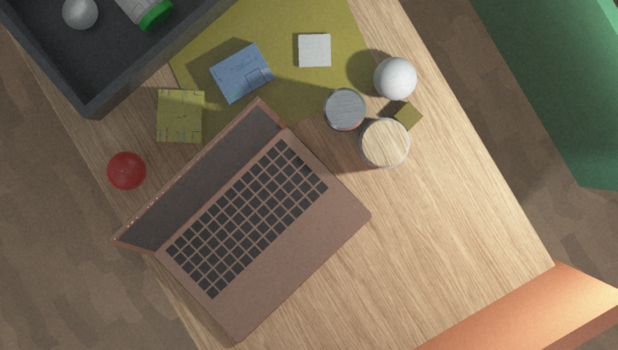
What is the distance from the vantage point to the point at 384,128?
1.718 m

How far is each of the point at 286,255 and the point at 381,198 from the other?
181mm

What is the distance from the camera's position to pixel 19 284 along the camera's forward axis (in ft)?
8.652

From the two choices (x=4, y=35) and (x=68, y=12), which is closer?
(x=68, y=12)

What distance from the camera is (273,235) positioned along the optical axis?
1.819 metres

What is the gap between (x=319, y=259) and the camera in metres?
1.820

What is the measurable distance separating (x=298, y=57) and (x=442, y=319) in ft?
1.603

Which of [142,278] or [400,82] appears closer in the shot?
[400,82]

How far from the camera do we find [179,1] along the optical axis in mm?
1824

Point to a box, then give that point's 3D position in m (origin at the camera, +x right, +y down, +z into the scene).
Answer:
(242, 74), at (-0.107, -0.163, 1.801)

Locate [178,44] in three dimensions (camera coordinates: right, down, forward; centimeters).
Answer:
(-20.5, -20.6, 176.5)

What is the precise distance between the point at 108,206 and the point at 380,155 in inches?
42.74

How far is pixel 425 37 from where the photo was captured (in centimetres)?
260.9

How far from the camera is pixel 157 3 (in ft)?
5.787

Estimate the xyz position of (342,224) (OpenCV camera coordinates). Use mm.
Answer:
(54, 81, 1818)

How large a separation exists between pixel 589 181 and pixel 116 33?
1163mm

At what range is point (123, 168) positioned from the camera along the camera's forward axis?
1778 mm

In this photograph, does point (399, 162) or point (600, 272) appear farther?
point (600, 272)
